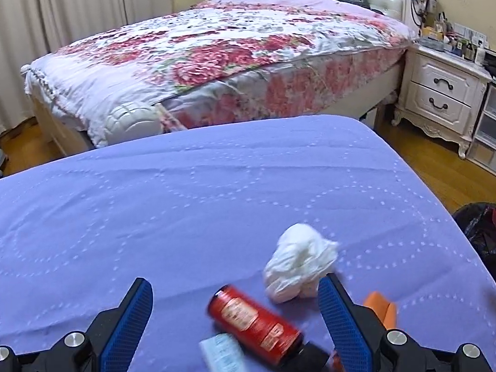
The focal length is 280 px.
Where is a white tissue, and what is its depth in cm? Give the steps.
Pixel: (305, 257)
Endpoints: (275, 302), (318, 233)
Apparent span = √((318 - 275)² + (302 - 233)²) = 81 px
Physical span ≈ 4.7 cm
Distance from the camera = focal length · physical span / apparent span = 280 · 4.7 / 81 = 16.2 cm
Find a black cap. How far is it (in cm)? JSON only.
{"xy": [311, 358], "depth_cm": 12.4}
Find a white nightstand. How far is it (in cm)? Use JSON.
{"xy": [441, 96], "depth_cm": 119.1}
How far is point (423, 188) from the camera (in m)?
0.23
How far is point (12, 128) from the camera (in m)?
1.94
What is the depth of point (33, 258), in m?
0.20
